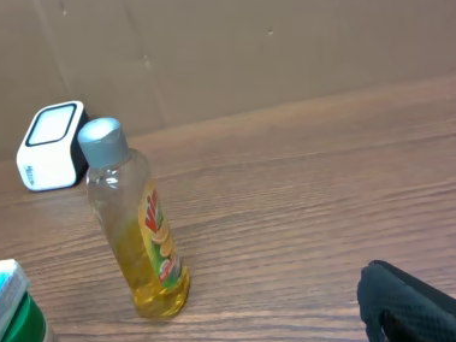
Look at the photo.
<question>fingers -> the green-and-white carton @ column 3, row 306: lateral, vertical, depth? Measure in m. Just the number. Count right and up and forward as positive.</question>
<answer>-0.10, -0.12, 0.10</answer>
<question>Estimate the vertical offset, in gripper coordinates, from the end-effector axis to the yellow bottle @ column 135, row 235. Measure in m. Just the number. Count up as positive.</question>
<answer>-0.12</answer>
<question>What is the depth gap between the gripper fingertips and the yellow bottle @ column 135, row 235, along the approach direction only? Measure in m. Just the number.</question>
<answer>0.16</answer>
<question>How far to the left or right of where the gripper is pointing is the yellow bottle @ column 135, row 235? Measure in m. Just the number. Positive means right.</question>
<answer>-0.03</answer>
